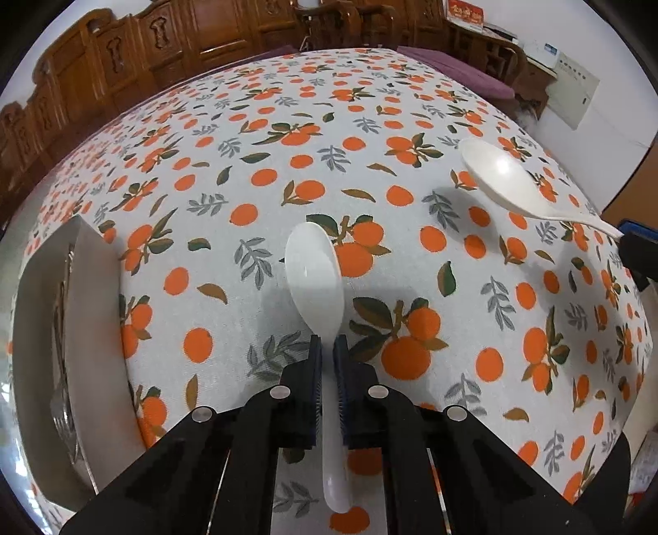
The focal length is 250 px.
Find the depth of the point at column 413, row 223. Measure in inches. around 6.6 in
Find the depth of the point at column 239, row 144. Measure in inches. around 8.4 in
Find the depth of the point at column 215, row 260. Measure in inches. around 6.2 in
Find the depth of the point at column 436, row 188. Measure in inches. around 7.2 in
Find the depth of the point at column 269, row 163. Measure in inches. around 7.7 in
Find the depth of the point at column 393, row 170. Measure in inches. around 7.5 in
